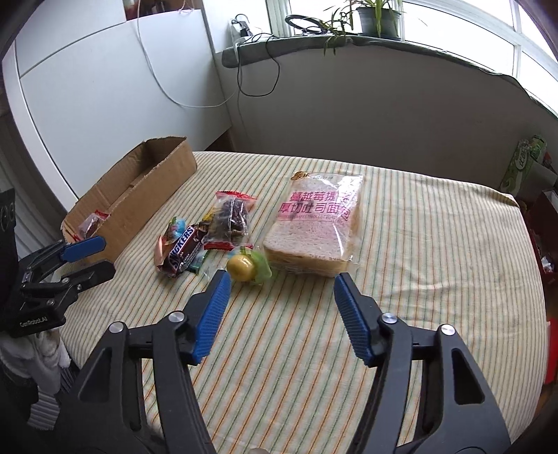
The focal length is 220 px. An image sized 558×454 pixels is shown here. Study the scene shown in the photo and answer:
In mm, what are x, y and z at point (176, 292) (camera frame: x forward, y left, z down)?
(203, 112, 77)

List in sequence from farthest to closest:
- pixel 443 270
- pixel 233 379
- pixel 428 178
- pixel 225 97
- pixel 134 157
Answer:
pixel 225 97 → pixel 134 157 → pixel 428 178 → pixel 443 270 → pixel 233 379

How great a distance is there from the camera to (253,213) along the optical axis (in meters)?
0.267

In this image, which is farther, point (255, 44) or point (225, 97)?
point (225, 97)

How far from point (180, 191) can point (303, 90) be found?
0.504 metres

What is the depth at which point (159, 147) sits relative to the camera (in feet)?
1.238

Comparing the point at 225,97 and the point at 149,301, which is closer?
the point at 149,301

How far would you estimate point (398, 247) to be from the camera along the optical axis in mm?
202

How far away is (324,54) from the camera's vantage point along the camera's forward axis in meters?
0.472

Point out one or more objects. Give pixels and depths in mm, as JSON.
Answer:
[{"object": "small green wrapper", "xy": [198, 260], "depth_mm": 225}, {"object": "brown cardboard box", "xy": [140, 196], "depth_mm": 258}]

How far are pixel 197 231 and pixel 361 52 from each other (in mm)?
609

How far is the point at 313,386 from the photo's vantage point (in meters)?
0.130

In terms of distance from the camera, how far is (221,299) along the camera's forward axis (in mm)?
95

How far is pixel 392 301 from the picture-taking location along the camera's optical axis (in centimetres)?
16.6

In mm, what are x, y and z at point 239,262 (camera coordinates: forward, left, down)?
(195, 38, 39)

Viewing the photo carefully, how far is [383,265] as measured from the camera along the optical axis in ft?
0.632

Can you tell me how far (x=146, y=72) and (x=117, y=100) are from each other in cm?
12.2

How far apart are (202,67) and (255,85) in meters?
0.202
